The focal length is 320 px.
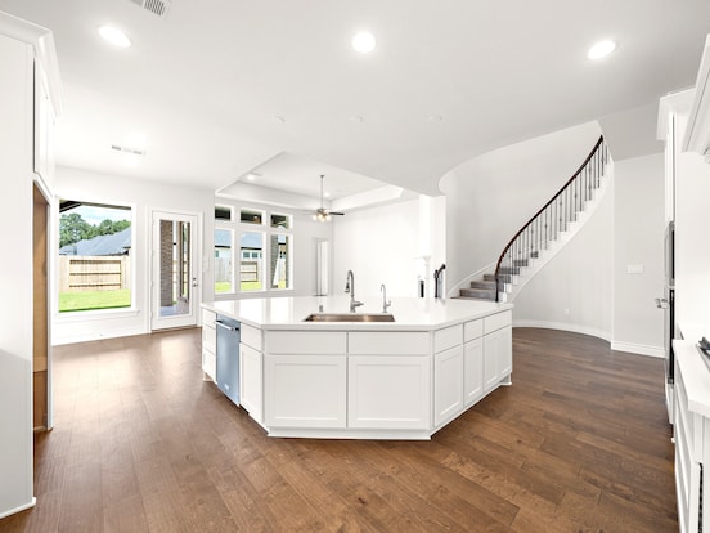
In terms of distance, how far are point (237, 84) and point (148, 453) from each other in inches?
115

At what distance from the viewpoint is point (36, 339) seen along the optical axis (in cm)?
271

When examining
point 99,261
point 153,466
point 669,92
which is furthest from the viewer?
point 99,261

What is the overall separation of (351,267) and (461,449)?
25.3 feet

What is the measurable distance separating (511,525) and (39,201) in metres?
3.91

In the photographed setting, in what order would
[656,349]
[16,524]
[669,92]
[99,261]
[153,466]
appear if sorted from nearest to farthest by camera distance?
[16,524] < [153,466] < [669,92] < [656,349] < [99,261]

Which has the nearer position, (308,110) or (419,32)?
(419,32)

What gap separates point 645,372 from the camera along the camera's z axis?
3699 mm

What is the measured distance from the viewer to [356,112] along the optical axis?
3182mm

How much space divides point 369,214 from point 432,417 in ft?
24.0

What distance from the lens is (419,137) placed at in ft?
12.2

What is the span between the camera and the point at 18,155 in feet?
5.93

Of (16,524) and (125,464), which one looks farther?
(125,464)

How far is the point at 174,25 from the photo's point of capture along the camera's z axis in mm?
2077

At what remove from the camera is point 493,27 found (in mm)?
2010

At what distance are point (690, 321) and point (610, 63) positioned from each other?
6.36ft

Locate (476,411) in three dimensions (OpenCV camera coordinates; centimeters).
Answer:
(112, 133, 287)

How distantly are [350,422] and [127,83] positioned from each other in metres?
3.32

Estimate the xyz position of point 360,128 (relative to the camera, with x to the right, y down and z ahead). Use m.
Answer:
(0.07, -1.53, 3.51)

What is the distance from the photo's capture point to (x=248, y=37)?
2175 mm

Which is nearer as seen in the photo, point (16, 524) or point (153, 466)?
point (16, 524)

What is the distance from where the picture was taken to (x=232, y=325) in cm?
294

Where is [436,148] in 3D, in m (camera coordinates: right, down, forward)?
(1.07, -1.52, 4.06)
